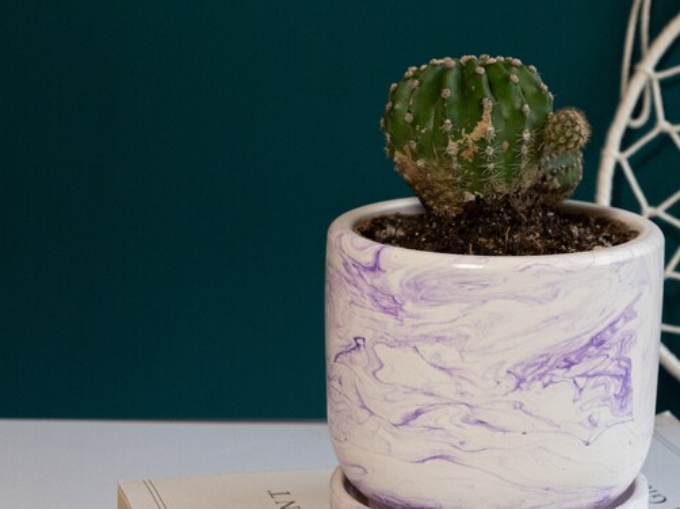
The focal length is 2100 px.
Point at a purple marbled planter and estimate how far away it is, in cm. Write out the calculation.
Location: (491, 375)
Edge pixels: (328, 367), (656, 383)
Span in pixels = √((656 − 328)² + (383 − 367)²) = 328 px
Actual span ≈ 9.9 cm
Depth = focal length × actual span / span in pixels = 2100 × 9.9 / 328 = 63.4 cm
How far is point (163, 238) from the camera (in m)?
0.89
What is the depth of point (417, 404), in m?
0.63
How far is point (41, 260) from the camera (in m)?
0.89
